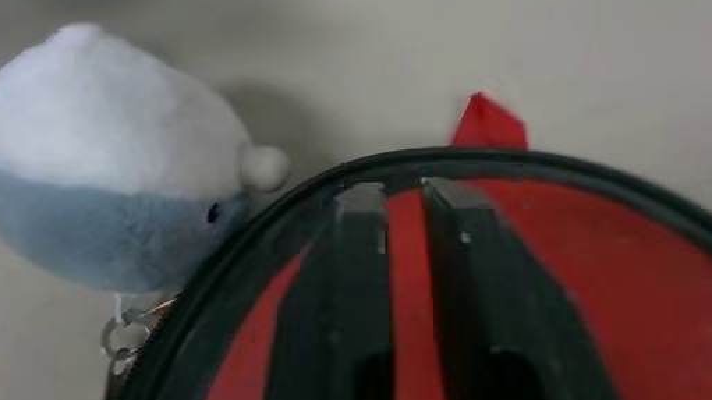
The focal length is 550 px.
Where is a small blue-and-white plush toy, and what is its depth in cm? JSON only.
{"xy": [110, 166], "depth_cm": 14.1}
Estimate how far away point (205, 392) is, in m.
0.145
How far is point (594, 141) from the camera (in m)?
0.174
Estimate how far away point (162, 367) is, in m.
0.146
